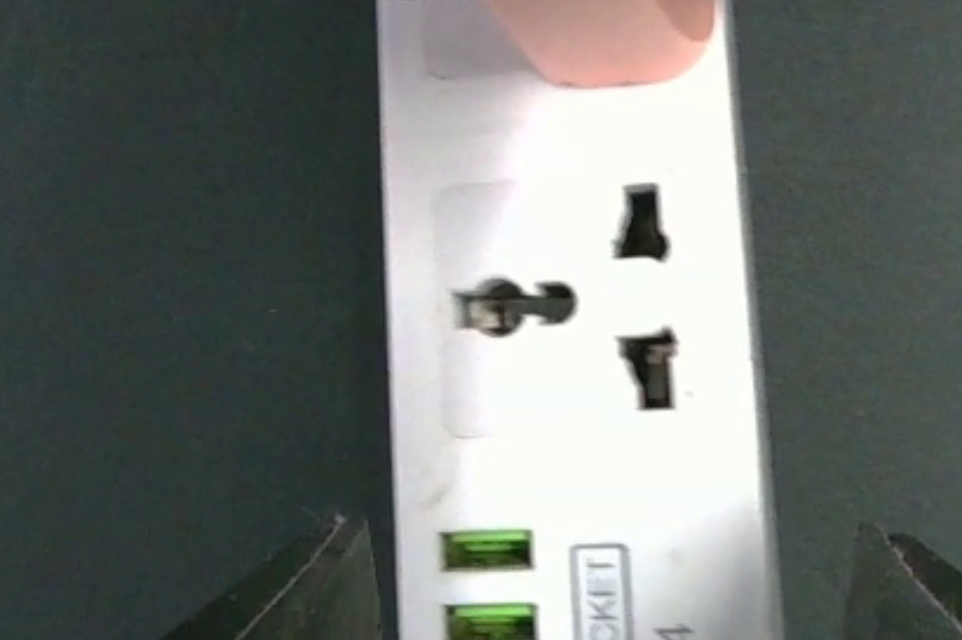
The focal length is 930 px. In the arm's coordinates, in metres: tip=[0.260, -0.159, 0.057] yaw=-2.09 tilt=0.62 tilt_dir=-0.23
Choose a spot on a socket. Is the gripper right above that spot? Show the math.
Socket: pixel (583, 458)
Going straight down, the gripper lands at: (640, 546)
Gap right in the image ≈ -0.007 m
Gap up in the image ≈ 0.011 m
Image right, in the arm's axes = (cos(yaw), sin(yaw)) = (cos(-2.09), sin(-2.09)) = (-0.496, -0.868)
Image up, in the arm's axes = (-sin(yaw), cos(yaw)) = (0.868, -0.496)
Move = gap right · image right + gap up · image up = -0.007 · (-0.496, -0.868) + 0.011 · (0.868, -0.496) = (0.013, 0.001) m
Target = tip + move = (0.260, -0.159) + (0.013, 0.001) = (0.273, -0.158) m
Length of the move = √(0.013² + 0.001²) = 0.013 m
Lined up (within 0.02 m)? 0.013 < 0.02, so yes
